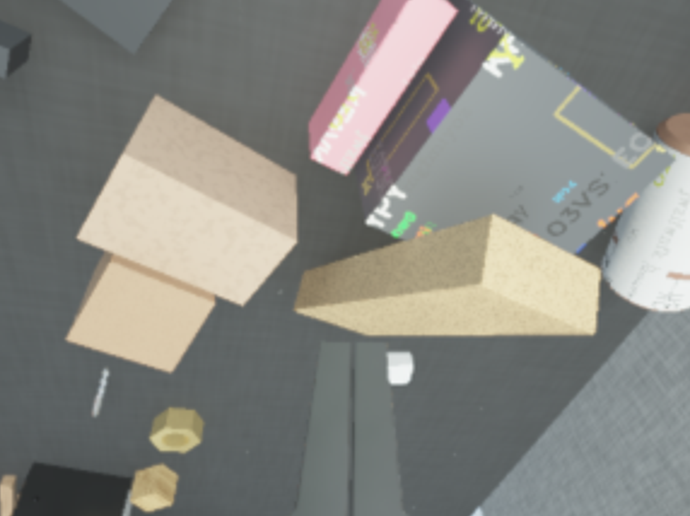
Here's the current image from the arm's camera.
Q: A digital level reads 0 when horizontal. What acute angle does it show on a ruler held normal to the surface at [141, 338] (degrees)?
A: 73 deg
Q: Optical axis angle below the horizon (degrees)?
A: 49 deg
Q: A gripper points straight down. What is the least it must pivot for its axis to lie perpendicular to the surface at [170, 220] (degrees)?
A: 0 deg
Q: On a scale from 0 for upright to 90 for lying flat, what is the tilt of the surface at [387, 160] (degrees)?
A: 0 deg
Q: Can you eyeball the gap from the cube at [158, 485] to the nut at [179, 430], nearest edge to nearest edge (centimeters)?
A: 6.6 cm
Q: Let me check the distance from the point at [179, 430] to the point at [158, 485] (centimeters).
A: 10.4 cm
